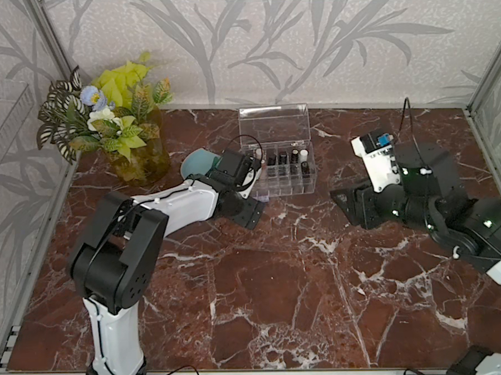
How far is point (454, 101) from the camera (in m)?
1.273
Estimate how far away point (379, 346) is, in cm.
81.2
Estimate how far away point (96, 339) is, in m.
0.587
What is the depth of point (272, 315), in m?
0.851
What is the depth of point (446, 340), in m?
0.824
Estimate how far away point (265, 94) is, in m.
1.242
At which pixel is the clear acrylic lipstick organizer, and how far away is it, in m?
(284, 129), 1.183 m
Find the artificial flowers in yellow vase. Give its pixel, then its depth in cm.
(116, 114), 89.8 cm
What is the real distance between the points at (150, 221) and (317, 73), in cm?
79.4
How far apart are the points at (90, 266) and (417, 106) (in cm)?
105.1
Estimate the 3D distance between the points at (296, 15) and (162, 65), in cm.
40.2
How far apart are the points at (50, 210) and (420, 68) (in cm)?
108.6
